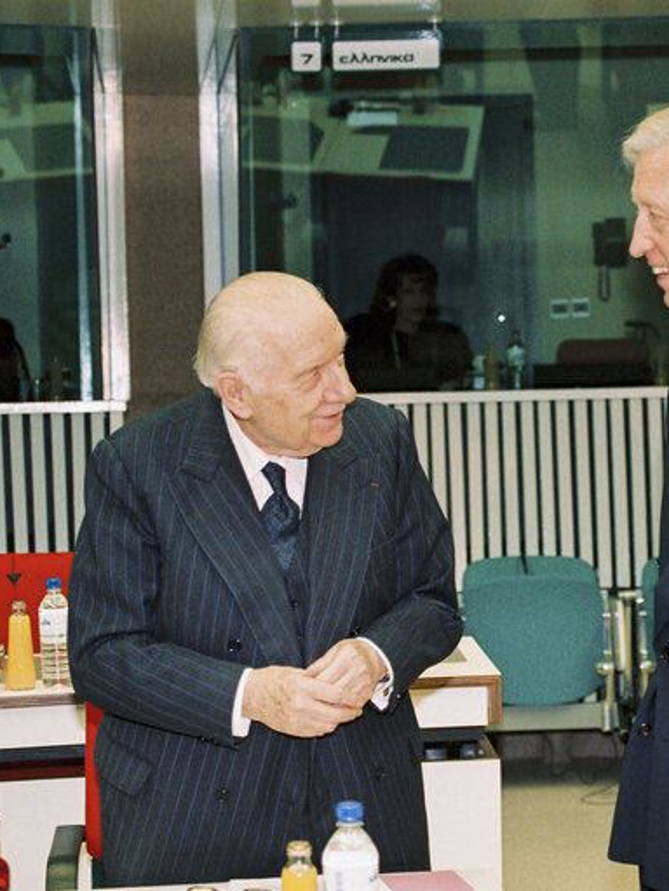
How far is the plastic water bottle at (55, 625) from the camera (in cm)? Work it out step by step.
Edge pixels: (52, 578), (54, 686)
Physical size ≈ 32.0 cm
Size in the image = √((54 − 52)² + (686 − 578)²) = 108 px
Focal length ≈ 1570 px
Distance from the camera = focal length × physical size ÷ size in the image = 1570 × 32.0 ÷ 108 = 465.2 cm
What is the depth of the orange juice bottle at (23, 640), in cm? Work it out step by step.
Edge pixels: (20, 600), (20, 691)
Physical size ≈ 26.4 cm
Size in the image = 691 − 600 = 91 px
Distance from the camera = focal length × physical size ÷ size in the image = 1570 × 26.4 ÷ 91 = 455.5 cm
